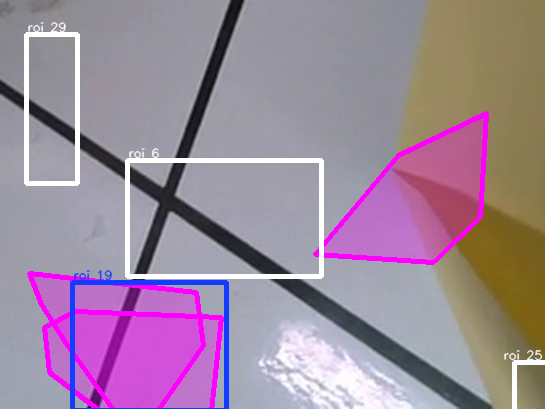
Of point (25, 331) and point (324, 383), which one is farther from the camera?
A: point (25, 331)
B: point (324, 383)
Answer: A
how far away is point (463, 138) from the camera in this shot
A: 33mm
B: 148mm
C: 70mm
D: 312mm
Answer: B
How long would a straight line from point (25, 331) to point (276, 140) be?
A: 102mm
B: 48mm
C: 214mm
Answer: A
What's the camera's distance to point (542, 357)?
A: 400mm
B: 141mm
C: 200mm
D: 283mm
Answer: B
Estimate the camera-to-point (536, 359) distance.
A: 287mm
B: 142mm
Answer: B
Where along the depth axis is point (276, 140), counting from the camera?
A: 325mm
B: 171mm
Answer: B
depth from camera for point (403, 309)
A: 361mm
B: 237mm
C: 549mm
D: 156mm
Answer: D
